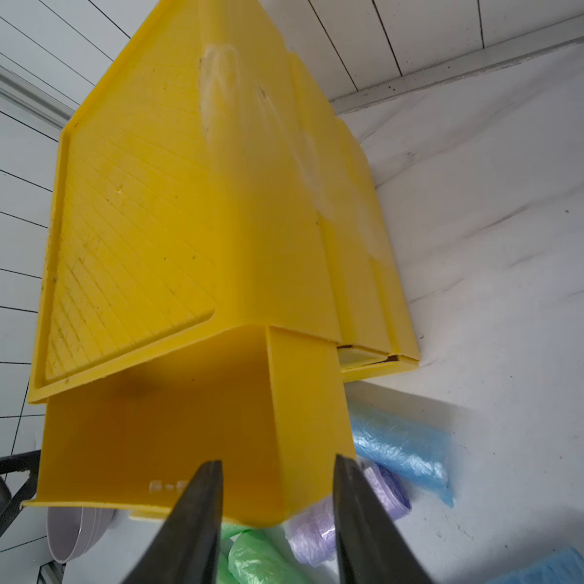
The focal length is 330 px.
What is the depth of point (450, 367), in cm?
26.4
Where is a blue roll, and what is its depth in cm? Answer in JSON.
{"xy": [409, 447], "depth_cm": 23.8}
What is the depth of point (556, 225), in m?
0.24
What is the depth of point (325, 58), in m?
0.35
